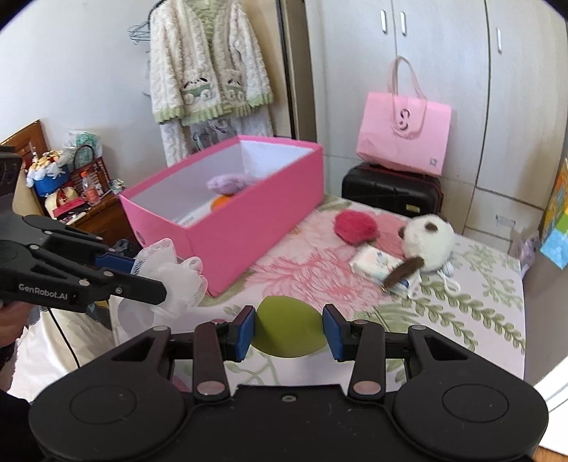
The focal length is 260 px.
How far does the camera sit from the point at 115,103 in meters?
1.10

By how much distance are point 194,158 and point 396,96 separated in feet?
2.41

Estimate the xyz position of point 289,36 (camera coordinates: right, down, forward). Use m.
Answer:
(0.008, -1.005, 0.935)

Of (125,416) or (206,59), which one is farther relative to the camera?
(206,59)

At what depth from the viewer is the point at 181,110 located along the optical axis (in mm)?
878

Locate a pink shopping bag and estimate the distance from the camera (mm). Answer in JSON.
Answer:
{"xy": [403, 137], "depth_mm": 776}

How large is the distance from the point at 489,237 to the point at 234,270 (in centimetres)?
108.6

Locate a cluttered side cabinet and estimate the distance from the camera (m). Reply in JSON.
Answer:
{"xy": [71, 198], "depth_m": 0.954}

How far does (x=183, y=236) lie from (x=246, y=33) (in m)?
1.14

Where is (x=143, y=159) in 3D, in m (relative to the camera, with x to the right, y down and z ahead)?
(-0.895, -0.571, 1.397)

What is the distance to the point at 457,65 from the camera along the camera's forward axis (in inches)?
23.45

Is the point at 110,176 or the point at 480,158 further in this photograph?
the point at 110,176

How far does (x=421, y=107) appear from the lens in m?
0.71

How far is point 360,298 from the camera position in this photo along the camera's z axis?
30.5 cm

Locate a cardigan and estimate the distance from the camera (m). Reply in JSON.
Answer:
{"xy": [209, 67], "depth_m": 0.871}

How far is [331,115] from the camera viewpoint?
0.99 m

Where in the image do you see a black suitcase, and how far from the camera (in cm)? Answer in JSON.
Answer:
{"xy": [390, 193], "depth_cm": 82.7}

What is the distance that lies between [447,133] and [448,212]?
0.38 meters

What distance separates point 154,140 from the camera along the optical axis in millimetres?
1403

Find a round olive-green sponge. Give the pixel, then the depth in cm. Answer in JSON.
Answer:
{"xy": [289, 328], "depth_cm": 13.9}

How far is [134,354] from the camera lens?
0.07 m

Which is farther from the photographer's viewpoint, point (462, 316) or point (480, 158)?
point (480, 158)
